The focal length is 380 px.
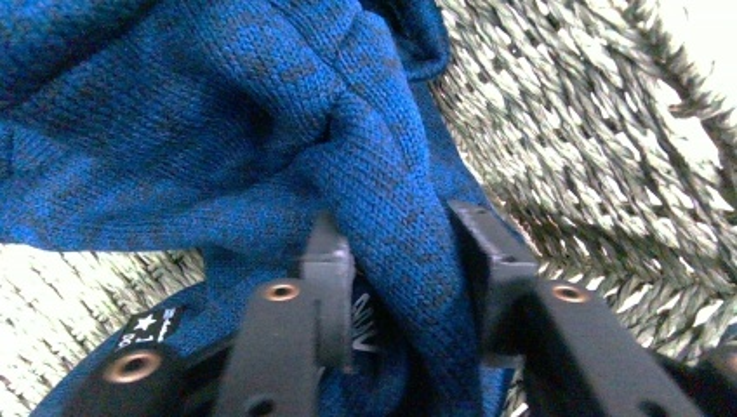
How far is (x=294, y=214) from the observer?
0.307 feet

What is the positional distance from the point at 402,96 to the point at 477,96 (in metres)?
0.06

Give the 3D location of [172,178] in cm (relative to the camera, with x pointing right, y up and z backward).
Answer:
(-5.1, 0.8, -9.7)

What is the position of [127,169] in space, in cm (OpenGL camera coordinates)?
(-6.1, 1.0, -9.5)

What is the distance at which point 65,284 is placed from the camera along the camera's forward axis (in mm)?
154

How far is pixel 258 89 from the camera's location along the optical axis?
0.08 m

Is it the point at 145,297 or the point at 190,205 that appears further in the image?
the point at 145,297

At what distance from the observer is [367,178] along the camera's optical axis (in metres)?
0.08

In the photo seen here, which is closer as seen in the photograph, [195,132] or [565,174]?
[195,132]

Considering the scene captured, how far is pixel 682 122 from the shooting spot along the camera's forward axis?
0.257 feet

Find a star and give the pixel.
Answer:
[145,322]

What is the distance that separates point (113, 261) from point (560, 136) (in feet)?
0.57

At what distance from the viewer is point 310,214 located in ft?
0.31

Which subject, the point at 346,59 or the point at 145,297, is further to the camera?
the point at 145,297

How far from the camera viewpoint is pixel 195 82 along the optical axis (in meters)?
0.10

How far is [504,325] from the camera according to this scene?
0.08m

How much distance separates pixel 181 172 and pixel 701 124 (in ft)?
0.39

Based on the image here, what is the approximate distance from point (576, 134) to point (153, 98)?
0.364 ft
